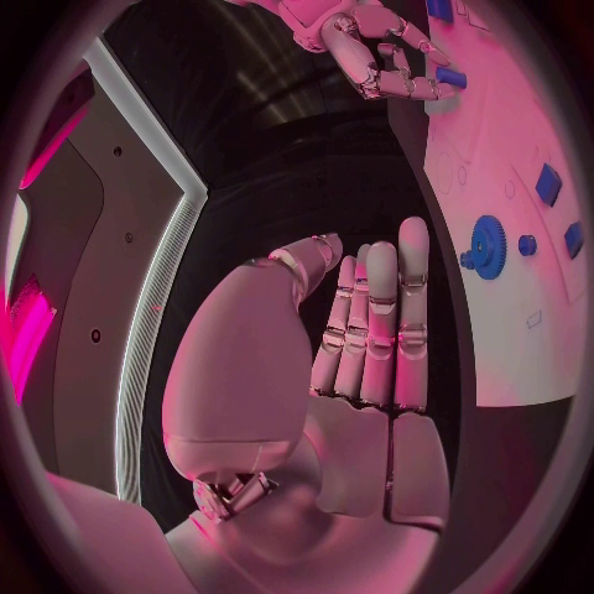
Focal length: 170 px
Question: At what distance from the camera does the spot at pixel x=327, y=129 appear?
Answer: about 103.3 centimeters

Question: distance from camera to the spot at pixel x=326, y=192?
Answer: about 89.5 centimeters

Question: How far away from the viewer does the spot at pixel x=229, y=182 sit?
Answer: about 140.2 centimeters

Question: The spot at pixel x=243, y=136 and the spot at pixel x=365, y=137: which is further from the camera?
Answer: the spot at pixel x=243, y=136

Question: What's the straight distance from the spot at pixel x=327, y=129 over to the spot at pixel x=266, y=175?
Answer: about 55.6 centimeters

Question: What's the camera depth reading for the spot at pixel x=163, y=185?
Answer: about 130.8 centimeters

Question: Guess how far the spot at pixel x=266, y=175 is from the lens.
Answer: about 116.9 centimeters

